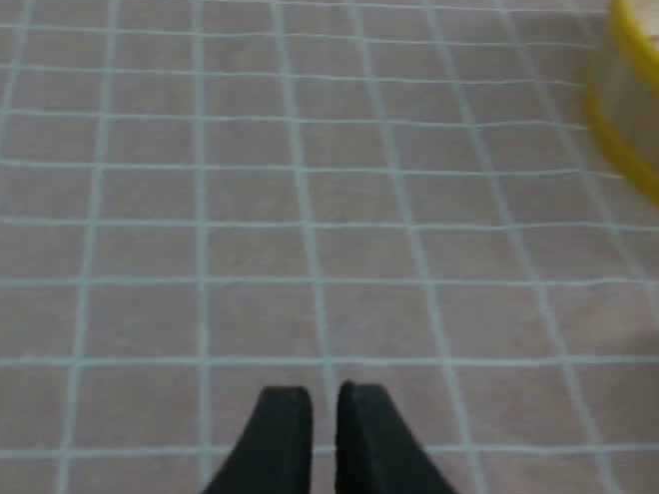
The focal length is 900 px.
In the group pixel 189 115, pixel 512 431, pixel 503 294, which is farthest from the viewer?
pixel 189 115

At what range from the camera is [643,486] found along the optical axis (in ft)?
1.119

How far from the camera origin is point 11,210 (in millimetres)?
399

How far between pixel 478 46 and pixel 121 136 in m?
0.231

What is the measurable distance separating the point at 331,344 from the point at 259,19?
0.250 meters

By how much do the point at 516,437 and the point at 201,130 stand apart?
218 millimetres

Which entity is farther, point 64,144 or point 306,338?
point 64,144

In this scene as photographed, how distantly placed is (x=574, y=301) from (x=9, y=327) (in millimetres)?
240

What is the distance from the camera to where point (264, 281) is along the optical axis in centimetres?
38.8

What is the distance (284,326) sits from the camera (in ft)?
1.220

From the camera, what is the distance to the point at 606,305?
1.330 ft

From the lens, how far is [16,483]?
1.004ft

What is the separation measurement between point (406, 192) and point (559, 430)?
0.141 metres

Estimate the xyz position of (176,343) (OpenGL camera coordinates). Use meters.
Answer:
(-0.061, -0.039, -0.358)

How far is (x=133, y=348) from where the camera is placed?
1.158 feet

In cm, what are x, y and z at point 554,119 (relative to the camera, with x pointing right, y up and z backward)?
(12.4, 7.1, -50.4)

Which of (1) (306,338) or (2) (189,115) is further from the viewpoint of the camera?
(2) (189,115)

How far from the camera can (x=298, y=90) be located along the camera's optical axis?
493 millimetres

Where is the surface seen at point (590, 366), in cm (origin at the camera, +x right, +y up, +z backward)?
(10.7, -4.9, -37.9)

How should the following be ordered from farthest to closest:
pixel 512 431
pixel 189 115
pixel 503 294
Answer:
pixel 189 115, pixel 503 294, pixel 512 431

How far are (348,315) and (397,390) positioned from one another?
0.135 feet

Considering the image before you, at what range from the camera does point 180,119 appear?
0.461 meters

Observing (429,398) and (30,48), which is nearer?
(429,398)
